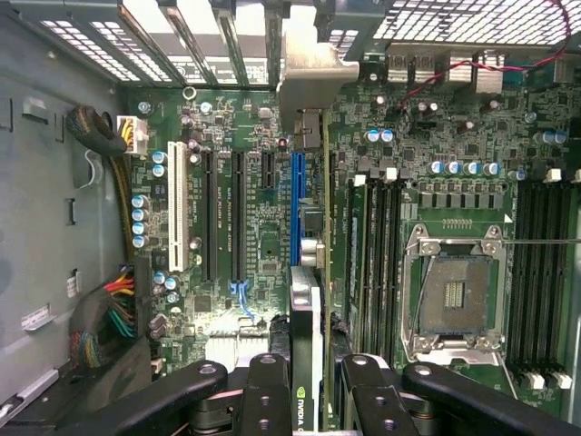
the spot at x=27, y=403 z distance from camera ... 15.2 cm
the main circuit board at x=268, y=245 to the spot at x=27, y=403 straight line ... 15.3 cm
depth of the spot at x=576, y=270 ... 26.2 cm
the main circuit board at x=268, y=245 depth ... 25.3 cm
the spot at x=162, y=84 depth (from camera) ... 23.5 cm
estimated depth of the spot at x=451, y=253 ... 25.7 cm
nearer to lens (the spot at x=176, y=185 / the spot at x=85, y=331) ... The spot at x=85, y=331
the spot at x=172, y=203 z distance from camera ... 23.7 cm
